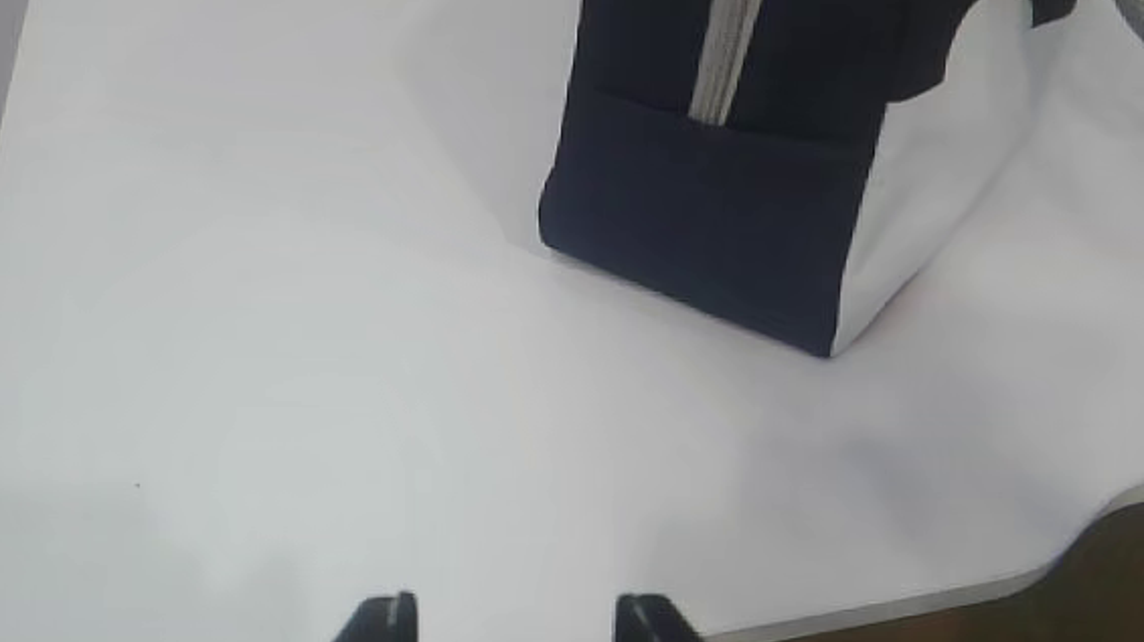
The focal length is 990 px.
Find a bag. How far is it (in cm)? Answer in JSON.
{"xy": [790, 122], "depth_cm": 32.4}
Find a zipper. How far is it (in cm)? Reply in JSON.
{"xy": [723, 13], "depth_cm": 30.6}
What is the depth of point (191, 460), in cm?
39.3
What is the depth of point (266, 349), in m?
0.422
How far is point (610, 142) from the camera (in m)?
0.363
